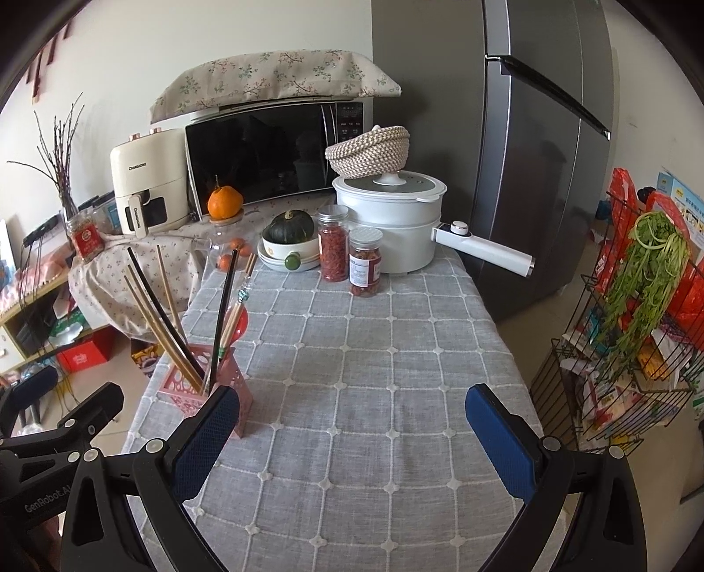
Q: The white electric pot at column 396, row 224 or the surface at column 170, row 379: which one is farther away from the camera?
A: The white electric pot at column 396, row 224.
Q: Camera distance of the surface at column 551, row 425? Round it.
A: 0.45 metres.
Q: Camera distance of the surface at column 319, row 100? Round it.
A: 0.51 metres.
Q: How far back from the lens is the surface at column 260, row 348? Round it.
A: 0.41 metres.
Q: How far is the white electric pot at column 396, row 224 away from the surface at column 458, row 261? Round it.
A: 0.22 metres.
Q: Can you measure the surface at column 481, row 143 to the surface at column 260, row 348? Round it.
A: 0.62 metres.
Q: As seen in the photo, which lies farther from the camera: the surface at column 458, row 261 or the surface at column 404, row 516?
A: The surface at column 458, row 261.
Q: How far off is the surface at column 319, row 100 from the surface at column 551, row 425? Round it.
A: 0.93 metres.
